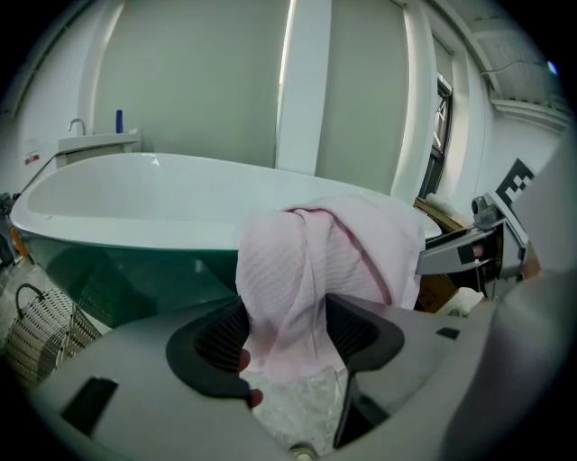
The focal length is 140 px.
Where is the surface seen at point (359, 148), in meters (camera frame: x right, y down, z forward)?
(0.506, -0.590, 0.818)

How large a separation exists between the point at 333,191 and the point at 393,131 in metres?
0.782

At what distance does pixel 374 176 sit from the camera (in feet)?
3.085

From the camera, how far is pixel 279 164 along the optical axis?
67.3 cm

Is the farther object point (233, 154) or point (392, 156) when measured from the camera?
point (392, 156)

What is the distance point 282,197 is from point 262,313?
2.181ft

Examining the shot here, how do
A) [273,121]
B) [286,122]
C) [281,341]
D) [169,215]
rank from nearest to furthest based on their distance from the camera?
1. [281,341]
2. [169,215]
3. [286,122]
4. [273,121]

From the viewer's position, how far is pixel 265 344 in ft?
0.221

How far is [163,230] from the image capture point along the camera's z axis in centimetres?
44.7

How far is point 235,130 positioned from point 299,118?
1.233 feet

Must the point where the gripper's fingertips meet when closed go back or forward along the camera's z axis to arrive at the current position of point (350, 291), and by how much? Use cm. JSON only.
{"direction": "back", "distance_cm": 3.1}

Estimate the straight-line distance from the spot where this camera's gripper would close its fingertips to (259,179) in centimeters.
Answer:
63.6

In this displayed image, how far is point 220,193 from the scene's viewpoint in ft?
1.991

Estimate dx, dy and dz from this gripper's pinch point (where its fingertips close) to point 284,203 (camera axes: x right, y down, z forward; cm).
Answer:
(-2.6, -19.6, 59.7)

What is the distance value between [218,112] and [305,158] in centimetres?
57.9

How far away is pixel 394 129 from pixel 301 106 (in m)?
0.801

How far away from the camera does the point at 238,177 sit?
0.618 metres

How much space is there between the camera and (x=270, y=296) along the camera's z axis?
0.228ft

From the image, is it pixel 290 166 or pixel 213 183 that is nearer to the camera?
pixel 213 183

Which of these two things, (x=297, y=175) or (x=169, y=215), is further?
(x=297, y=175)

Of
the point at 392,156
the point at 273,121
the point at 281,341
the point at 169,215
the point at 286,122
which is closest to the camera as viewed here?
the point at 281,341

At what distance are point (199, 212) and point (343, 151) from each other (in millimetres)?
947

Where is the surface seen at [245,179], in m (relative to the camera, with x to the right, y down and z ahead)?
(-0.206, -0.253, 0.630)

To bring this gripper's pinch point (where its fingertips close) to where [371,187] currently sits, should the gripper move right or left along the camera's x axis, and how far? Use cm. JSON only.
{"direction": "right", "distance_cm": 67.9}

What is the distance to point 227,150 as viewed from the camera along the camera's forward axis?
2.346 ft

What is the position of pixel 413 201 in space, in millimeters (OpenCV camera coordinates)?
(1020, -244, 869)

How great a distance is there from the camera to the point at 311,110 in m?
0.553
